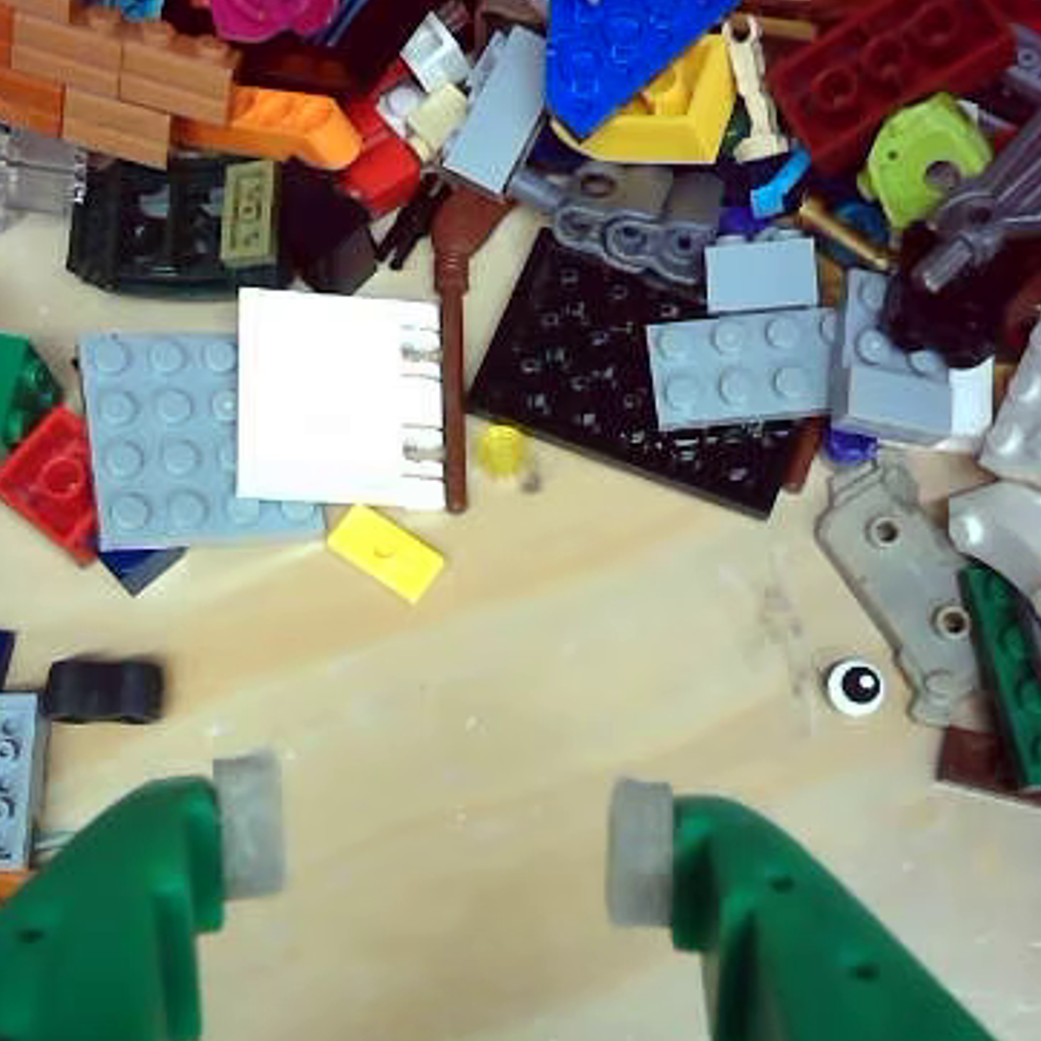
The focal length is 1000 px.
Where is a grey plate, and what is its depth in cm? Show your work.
Location: (171, 432)
Opposite edges: (193, 335), (211, 544)
Span in the image = sqrt((211 - 193)^2 + (544 - 335)^2) = 210 px
Real span: about 4.0 cm
Distance = focal length * real span / span in the image = 1000 * 4.0 / 210 = 19.0 cm
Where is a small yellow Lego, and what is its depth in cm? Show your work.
Location: (386, 553)
Opposite edges: (335, 519), (432, 581)
Span in the image = sqrt((432 - 335)^2 + (581 - 519)^2) = 115 px
Real span: about 2.2 cm
Distance = focal length * real span / span in the image = 1000 * 2.2 / 115 = 19.1 cm
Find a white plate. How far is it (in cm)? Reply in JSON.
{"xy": [337, 404], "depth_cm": 19.2}
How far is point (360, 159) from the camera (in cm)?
19.8
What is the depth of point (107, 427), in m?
0.189
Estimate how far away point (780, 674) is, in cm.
19.6
